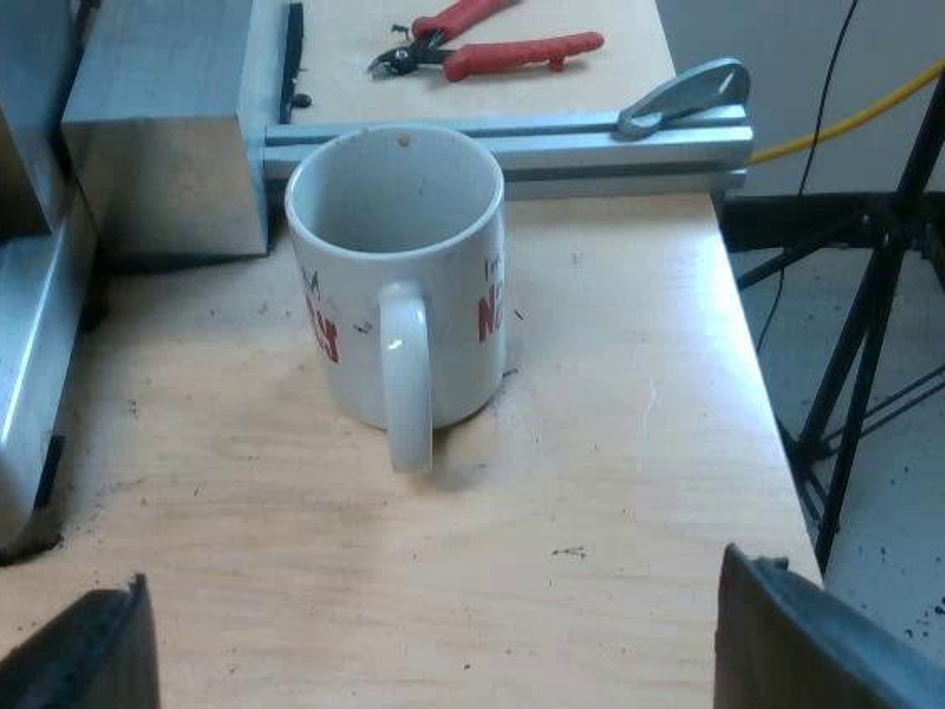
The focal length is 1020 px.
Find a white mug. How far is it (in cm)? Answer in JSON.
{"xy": [396, 302], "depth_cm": 36.0}
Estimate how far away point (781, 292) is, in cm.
150.8
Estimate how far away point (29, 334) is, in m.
0.405
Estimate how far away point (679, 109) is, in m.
0.506
